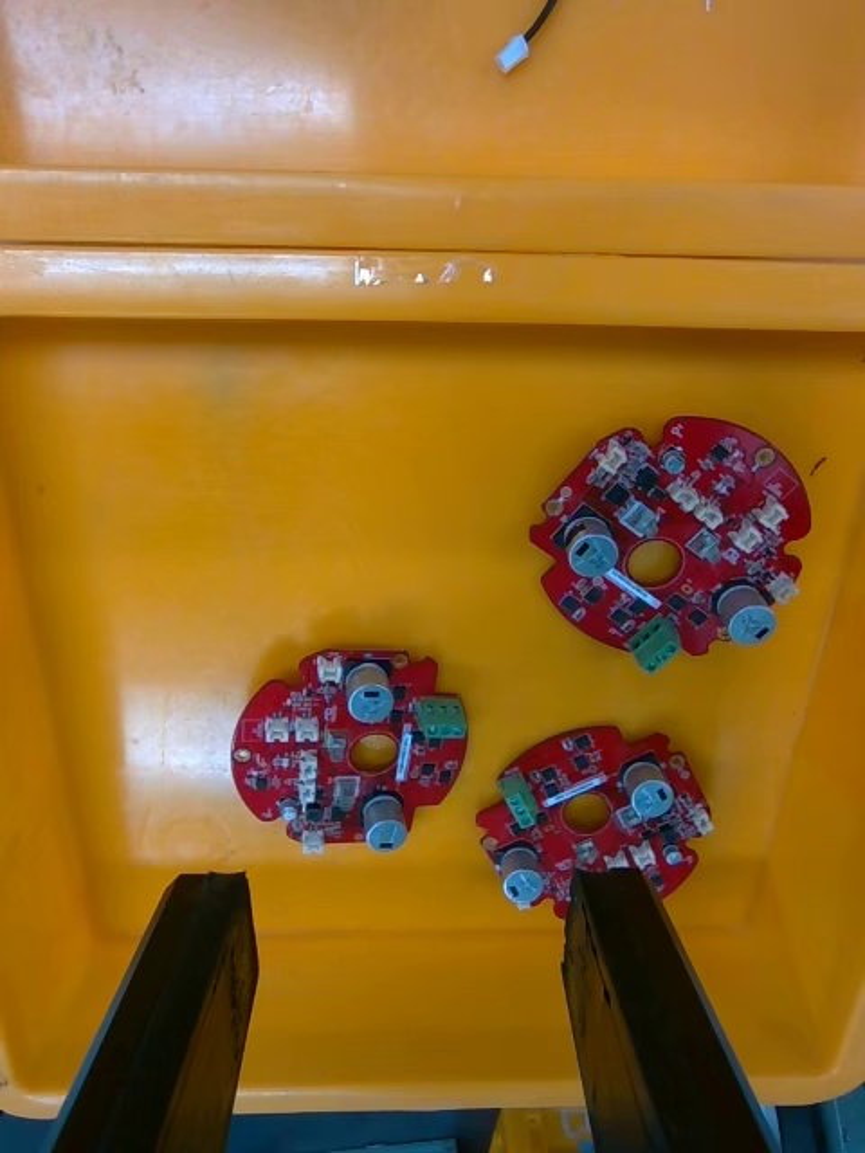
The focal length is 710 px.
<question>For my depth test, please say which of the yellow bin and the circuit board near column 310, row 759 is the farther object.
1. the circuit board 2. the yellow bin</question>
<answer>1. the circuit board</answer>
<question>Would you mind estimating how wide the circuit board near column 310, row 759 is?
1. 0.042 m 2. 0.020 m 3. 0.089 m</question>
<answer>3. 0.089 m</answer>
